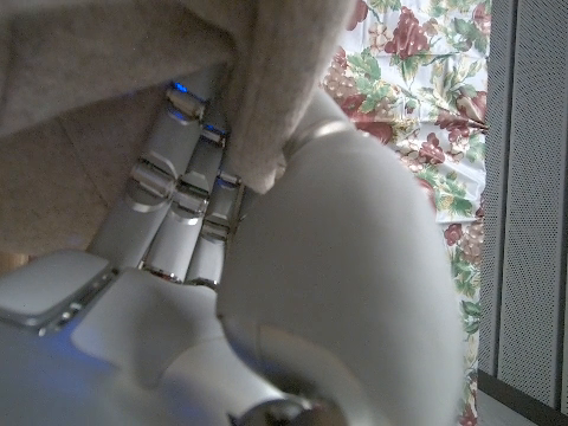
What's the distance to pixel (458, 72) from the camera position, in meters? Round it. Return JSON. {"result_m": 0.61}
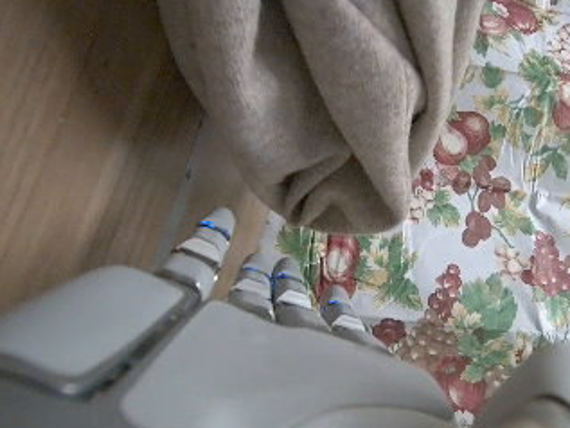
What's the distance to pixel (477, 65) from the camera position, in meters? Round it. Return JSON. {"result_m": 0.54}
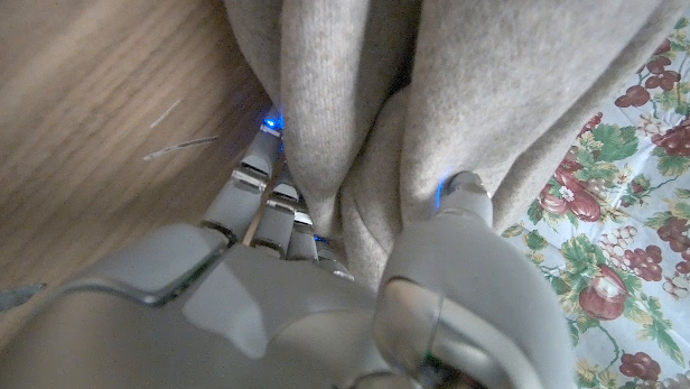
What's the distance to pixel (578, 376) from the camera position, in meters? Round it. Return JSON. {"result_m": 0.44}
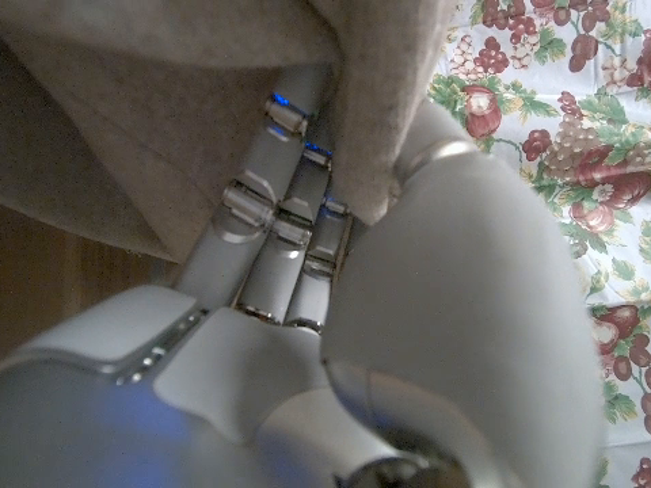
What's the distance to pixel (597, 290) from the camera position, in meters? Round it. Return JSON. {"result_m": 0.44}
